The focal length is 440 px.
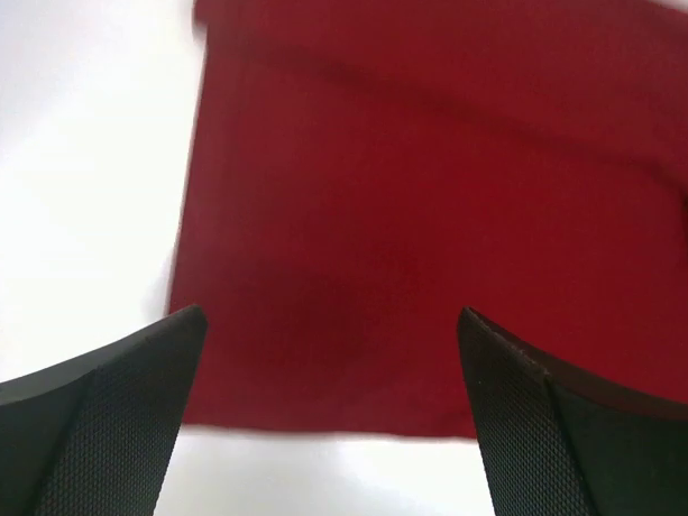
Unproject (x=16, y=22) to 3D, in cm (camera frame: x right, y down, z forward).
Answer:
(-17.6, -12.6, 23.8)

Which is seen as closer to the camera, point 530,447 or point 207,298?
point 530,447

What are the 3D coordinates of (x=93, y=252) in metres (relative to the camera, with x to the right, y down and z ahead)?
(-0.146, -0.003, 0.255)

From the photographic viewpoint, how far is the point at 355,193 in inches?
11.35

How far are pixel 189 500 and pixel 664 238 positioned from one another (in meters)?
0.407

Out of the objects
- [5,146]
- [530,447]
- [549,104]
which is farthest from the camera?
[549,104]

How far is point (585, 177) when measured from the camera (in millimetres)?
330

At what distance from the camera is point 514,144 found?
313 millimetres

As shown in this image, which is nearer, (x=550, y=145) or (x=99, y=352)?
(x=99, y=352)

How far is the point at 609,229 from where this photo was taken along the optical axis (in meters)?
0.339

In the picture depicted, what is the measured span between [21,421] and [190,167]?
0.217m

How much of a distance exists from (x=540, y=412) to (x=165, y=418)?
0.093m

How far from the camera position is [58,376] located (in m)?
0.085

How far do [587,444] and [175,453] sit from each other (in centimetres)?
27.2

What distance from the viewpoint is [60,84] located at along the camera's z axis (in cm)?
24.5

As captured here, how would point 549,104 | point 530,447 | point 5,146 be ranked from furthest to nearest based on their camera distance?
point 549,104
point 5,146
point 530,447

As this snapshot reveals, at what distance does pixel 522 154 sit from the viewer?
31.5 cm

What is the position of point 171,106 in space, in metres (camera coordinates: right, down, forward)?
(-0.101, -0.089, 0.259)

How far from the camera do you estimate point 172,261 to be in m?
0.266

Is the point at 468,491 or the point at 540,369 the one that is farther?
the point at 468,491

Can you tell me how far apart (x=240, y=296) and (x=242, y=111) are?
4.45 inches

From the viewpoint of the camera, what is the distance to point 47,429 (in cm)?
7.1

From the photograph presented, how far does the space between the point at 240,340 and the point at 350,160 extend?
5.28 inches
